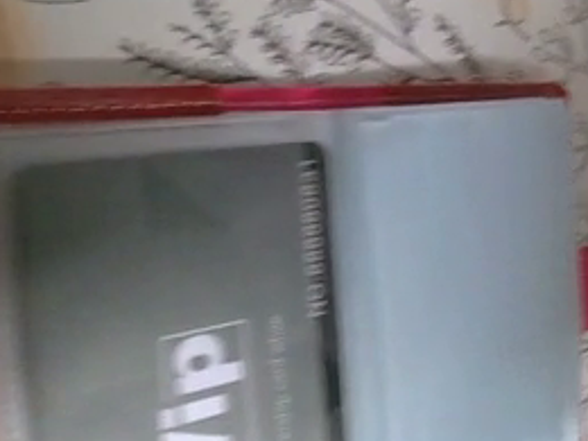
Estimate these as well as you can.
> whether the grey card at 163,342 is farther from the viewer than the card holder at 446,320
No
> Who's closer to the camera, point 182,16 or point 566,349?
point 182,16
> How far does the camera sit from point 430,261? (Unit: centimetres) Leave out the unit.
17.1
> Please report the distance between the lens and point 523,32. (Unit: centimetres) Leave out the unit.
20.6
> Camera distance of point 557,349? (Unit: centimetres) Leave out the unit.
19.4
